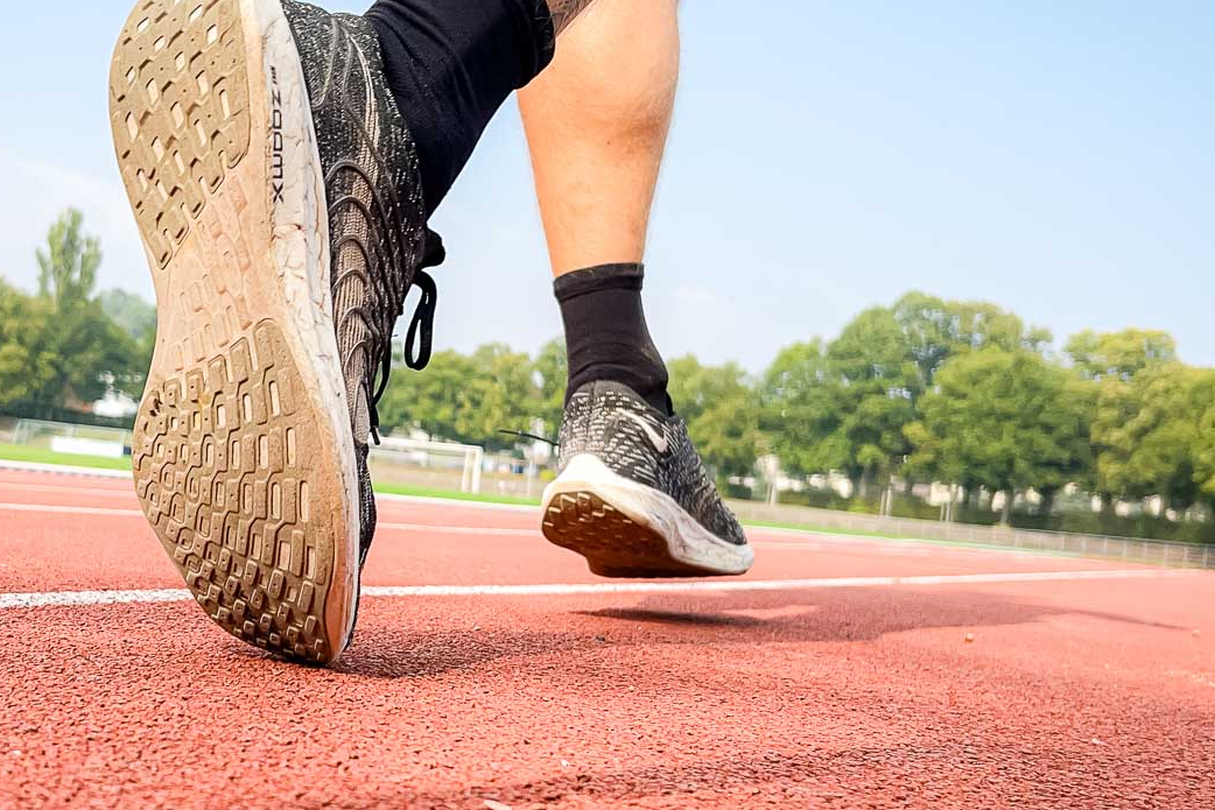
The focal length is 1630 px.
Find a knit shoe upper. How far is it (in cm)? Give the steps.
Location: (366, 217)
Edges: (343, 15), (360, 557)
Span in pixels = sqrt((360 - 343)^2 + (557 - 15)^2) = 542 px
Real span: about 21.1 cm
Distance from the camera = focal length * real span / span in pixels = 1630 * 21.1 / 542 = 63.5 cm
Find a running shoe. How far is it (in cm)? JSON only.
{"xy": [264, 291], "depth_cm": 58.0}
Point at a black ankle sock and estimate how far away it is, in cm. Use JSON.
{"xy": [459, 44], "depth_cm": 64.9}
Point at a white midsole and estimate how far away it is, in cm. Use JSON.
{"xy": [306, 252], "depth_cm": 58.9}
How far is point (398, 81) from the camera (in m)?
0.643
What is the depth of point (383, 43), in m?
0.642
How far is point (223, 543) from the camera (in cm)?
60.4
